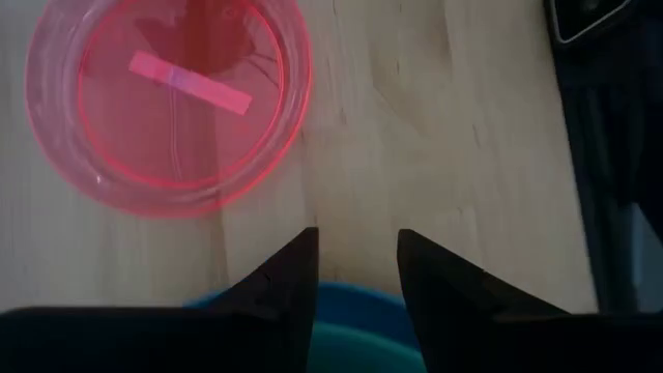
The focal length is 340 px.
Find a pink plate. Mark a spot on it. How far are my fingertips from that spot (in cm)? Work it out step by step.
Where the fingertips would meet: pixel (365, 248), depth ≈ 11.0 cm
Pink plate: pixel (171, 98), depth ≈ 19.2 cm
Forward = object depth − fingertip depth = 19.2 − 11.0 = 8.2 cm
Right of the fingertips ≈ -10.4 cm
Down from the fingertips ≈ -7.2 cm
Straight-line distance = √(forward² + right² + down²) = √(8.2² + (-10.4)² + (-7.2)²) = 15.1 cm
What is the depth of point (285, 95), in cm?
19.1
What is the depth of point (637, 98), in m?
0.18
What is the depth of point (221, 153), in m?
0.19
